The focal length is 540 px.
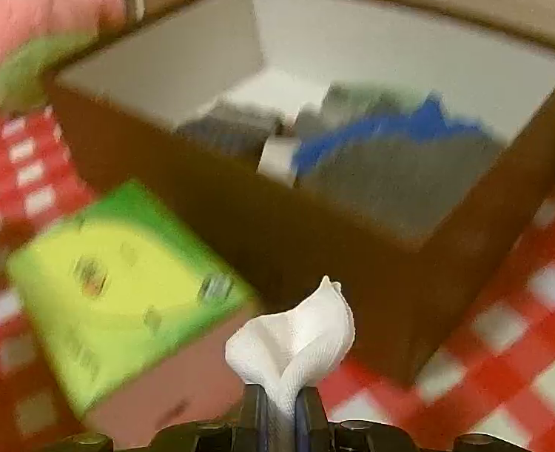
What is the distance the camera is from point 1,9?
0.534 meters

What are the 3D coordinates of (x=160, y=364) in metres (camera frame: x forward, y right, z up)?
(0.238, -0.053, -0.061)

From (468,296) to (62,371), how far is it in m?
0.228

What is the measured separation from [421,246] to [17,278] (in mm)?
219

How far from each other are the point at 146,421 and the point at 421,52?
35.5cm

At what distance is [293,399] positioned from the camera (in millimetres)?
118

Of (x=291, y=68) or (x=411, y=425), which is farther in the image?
(x=291, y=68)

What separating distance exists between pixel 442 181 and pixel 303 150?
0.351 feet

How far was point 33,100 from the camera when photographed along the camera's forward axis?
0.585 meters

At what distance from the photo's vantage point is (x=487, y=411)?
27.8 cm

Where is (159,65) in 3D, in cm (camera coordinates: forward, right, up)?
(49.0, -10.8, 14.9)

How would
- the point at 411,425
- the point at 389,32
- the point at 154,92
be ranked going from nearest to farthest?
the point at 411,425
the point at 389,32
the point at 154,92

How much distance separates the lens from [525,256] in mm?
359

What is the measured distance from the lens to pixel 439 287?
0.846 ft

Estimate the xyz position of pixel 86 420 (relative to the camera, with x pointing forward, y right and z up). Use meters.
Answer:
(0.226, -0.085, -0.086)

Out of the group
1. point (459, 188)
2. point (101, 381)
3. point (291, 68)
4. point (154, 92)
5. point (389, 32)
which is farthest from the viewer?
point (291, 68)

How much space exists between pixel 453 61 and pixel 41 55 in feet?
1.393

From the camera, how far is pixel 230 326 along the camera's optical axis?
257 millimetres

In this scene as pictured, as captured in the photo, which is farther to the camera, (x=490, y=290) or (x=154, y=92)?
(x=154, y=92)

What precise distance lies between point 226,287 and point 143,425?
80 millimetres

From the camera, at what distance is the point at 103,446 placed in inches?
3.28

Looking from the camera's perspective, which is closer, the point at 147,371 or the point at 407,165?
the point at 147,371

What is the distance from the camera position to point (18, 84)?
1.833ft
